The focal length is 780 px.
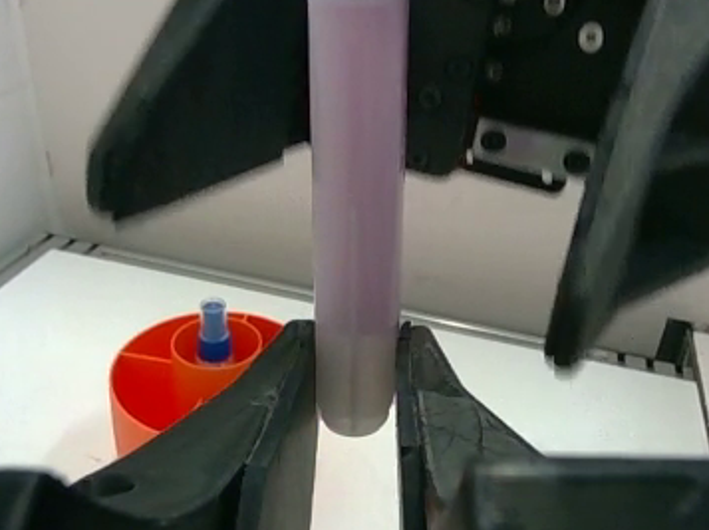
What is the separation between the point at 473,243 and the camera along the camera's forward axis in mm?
848

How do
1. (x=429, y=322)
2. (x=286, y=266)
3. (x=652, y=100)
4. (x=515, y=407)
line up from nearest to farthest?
(x=652, y=100)
(x=515, y=407)
(x=429, y=322)
(x=286, y=266)

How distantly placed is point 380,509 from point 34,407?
29.4cm

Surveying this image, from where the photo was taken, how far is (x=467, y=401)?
102 mm

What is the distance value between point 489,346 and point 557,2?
0.633 metres

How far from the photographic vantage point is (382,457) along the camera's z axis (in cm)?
62.4

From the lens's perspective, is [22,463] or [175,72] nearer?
[175,72]

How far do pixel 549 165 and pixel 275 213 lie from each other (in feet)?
2.355

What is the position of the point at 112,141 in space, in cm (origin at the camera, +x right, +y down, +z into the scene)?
(-4.0, -2.0, 12.9)

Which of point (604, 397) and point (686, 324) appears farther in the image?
point (686, 324)

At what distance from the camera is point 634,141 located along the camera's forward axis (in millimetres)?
112

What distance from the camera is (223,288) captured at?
826 mm

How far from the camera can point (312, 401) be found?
123 mm

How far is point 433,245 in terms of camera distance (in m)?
0.862

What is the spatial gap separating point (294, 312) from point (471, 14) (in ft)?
2.110

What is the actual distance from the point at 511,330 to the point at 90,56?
1.808 ft

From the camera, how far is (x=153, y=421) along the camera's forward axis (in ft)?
1.845

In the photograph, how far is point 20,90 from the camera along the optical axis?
2.847 feet

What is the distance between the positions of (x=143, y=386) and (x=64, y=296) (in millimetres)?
279

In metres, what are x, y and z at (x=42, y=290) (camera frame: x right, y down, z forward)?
(-0.314, 0.026, 0.795)

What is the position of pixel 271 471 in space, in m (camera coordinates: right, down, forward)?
(-0.009, 0.021, 0.081)

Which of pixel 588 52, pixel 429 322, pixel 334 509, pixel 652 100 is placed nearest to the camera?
pixel 652 100

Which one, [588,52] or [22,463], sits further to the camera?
[22,463]
